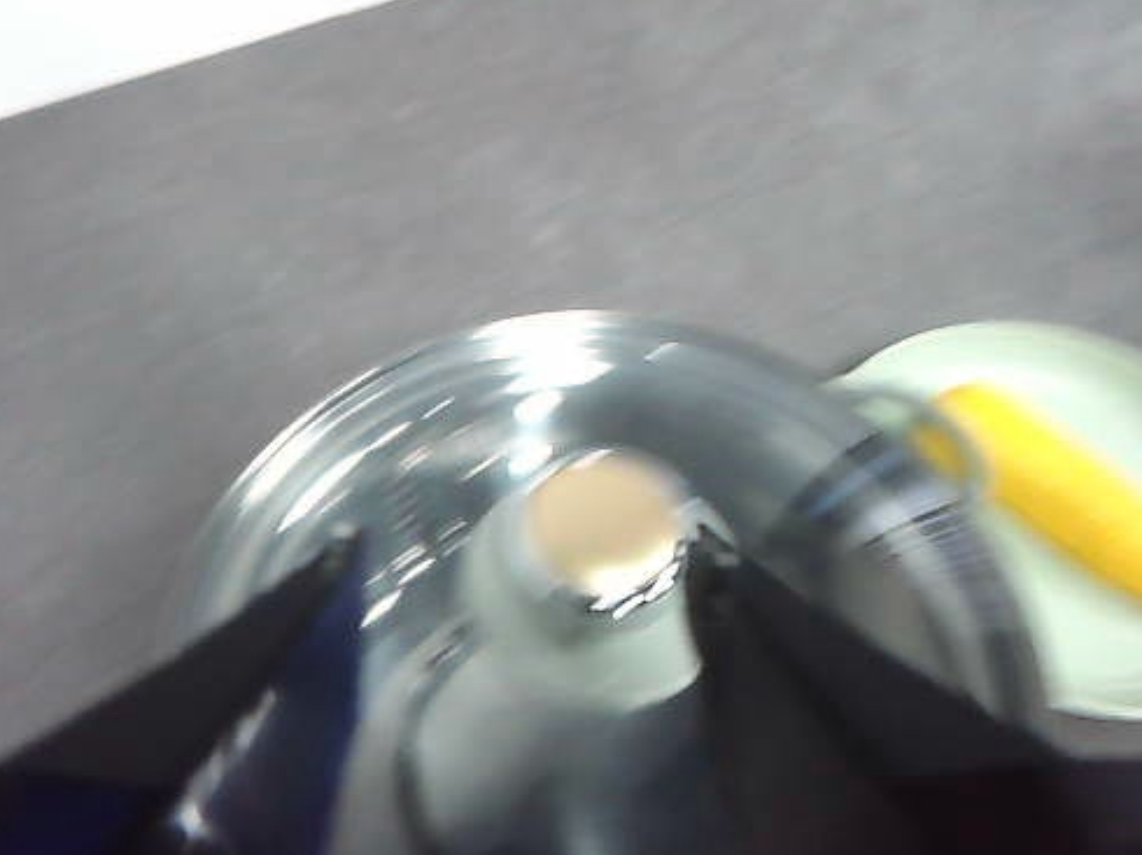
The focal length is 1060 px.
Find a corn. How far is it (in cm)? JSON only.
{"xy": [1052, 481], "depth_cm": 46.9}
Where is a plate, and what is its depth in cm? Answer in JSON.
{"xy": [1119, 660], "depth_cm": 43.9}
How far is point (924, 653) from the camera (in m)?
0.32
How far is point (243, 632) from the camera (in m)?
0.10
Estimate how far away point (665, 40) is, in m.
0.75
